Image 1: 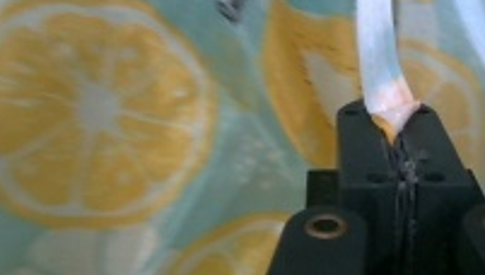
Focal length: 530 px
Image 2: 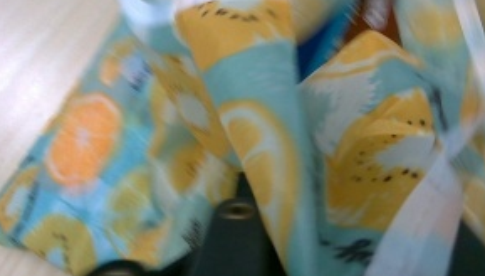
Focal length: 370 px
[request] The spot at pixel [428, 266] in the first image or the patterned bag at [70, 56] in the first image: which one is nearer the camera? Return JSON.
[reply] {"answer": "spot at pixel [428, 266] in the first image"}
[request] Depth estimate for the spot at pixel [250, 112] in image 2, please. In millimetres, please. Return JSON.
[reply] {"answer_mm": 86}
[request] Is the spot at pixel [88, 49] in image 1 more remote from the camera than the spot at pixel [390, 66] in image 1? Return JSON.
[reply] {"answer": true}
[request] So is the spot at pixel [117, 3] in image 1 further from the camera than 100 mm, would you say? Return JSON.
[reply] {"answer": true}
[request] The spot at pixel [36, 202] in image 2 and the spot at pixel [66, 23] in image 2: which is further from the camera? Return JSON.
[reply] {"answer": "spot at pixel [66, 23] in image 2"}
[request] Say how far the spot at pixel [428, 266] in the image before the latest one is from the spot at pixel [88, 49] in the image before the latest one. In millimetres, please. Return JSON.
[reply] {"answer_mm": 136}
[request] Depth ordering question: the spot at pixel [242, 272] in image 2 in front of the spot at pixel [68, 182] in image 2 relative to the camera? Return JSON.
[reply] {"answer": true}
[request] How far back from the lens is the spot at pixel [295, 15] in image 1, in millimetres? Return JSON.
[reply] {"answer_mm": 173}
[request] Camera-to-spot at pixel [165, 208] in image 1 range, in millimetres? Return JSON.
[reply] {"answer_mm": 164}
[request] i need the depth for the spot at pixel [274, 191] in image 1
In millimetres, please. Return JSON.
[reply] {"answer_mm": 164}
